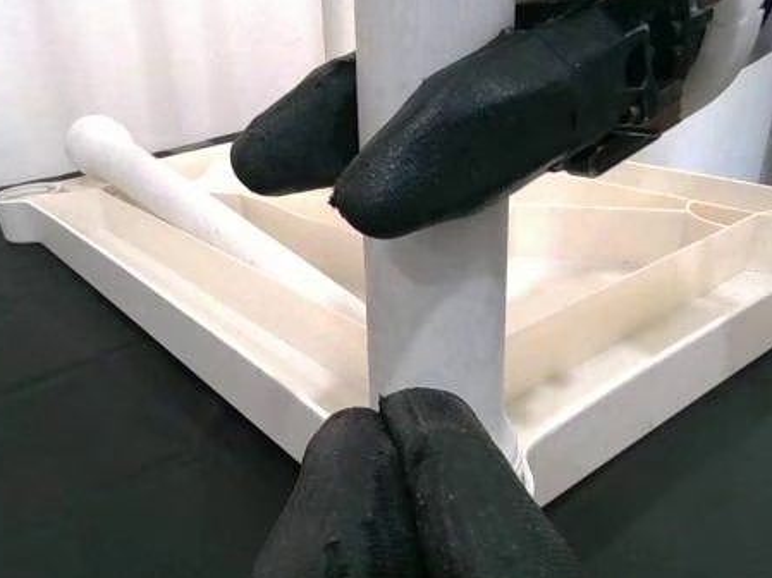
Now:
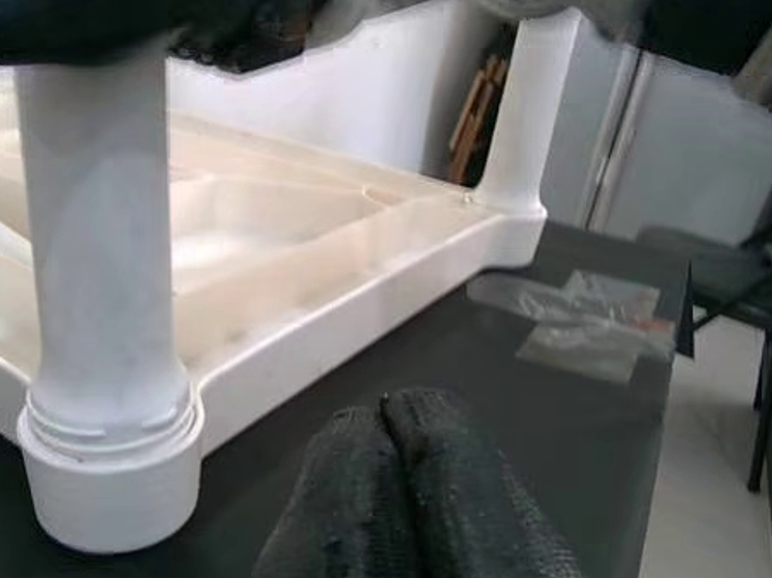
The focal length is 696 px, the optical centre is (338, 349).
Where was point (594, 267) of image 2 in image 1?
out of view
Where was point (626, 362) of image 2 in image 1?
out of view
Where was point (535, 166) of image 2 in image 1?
out of view
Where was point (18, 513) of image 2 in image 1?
hidden
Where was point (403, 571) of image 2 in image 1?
on the gripper
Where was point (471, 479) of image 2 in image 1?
on the gripper
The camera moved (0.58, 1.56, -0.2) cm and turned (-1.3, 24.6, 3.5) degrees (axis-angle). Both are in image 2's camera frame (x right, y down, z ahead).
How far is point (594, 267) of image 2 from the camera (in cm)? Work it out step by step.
In image 1: out of view, so can't triangulate
Depth by eye ≈ 56.2 cm
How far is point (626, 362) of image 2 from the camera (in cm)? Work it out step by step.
In image 1: out of view, so can't triangulate
Depth by eye ≈ 42.6 cm
